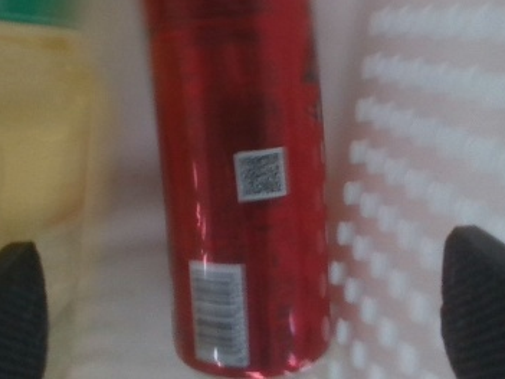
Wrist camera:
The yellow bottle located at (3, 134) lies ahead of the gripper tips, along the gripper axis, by 6.4 cm.
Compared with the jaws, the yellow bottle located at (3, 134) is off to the left.
